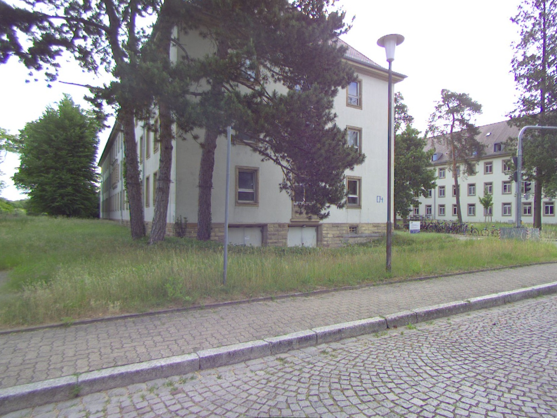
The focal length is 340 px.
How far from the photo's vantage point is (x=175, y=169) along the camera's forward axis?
18270mm

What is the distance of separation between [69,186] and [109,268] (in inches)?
1609

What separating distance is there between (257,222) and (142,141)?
1215cm

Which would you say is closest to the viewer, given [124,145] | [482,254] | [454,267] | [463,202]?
[454,267]

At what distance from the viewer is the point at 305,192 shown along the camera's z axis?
1317cm

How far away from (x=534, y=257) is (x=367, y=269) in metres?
6.98

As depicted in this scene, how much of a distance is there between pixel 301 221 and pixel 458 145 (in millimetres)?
43612

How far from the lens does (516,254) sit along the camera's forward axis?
11.1 metres

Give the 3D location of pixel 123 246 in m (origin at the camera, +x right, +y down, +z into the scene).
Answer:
(-4.98, 1.15, 11.06)

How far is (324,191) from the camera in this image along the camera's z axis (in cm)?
1401

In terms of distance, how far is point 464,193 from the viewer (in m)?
62.5

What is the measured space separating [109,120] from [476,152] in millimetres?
53514

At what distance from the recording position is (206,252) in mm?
9707

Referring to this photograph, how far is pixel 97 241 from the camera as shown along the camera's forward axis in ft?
42.3

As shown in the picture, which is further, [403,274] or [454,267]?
[454,267]

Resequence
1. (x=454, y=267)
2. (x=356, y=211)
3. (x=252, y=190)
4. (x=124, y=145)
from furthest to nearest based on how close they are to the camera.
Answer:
(x=356, y=211), (x=252, y=190), (x=124, y=145), (x=454, y=267)

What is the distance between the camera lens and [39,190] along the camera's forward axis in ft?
135

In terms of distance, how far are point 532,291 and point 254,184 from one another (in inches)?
610

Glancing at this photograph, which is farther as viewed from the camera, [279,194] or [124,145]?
[279,194]

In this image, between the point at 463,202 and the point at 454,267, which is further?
the point at 463,202

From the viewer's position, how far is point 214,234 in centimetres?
1931

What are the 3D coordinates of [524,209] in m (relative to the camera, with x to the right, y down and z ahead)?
(39.29, 0.08, 54.08)

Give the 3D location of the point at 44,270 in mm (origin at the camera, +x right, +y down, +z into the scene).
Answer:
(-4646, 1177, 6867)
